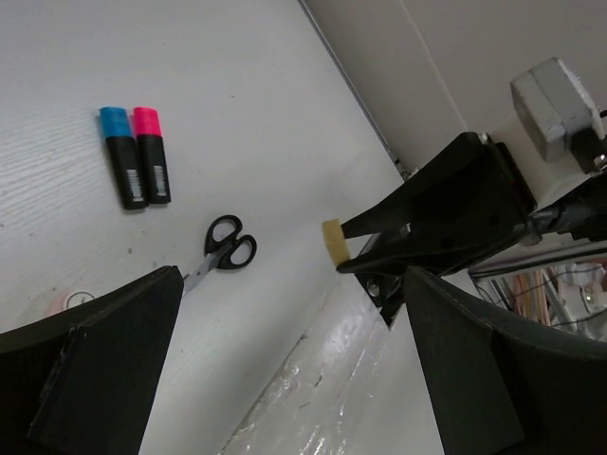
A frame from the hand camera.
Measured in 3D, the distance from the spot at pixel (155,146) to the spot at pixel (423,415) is 0.56 metres.
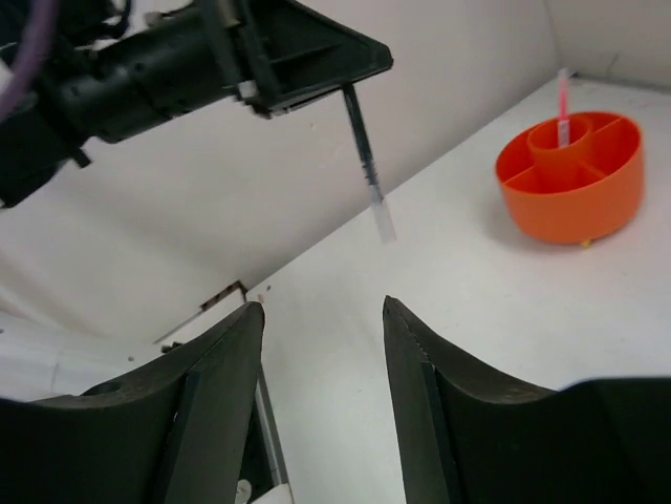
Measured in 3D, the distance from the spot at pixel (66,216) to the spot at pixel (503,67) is 0.79 metres.
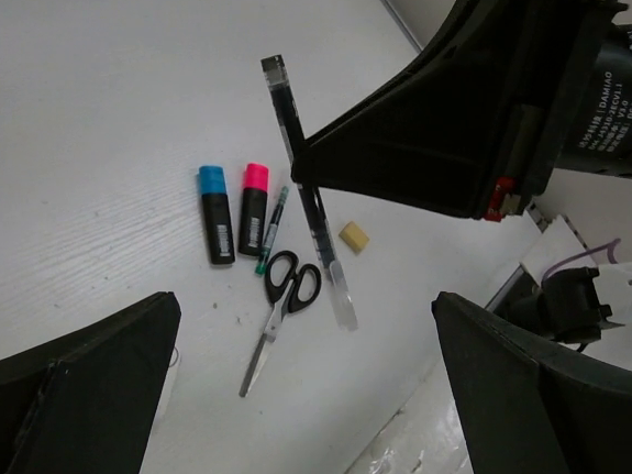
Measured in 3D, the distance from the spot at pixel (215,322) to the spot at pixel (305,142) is 0.26 metres.
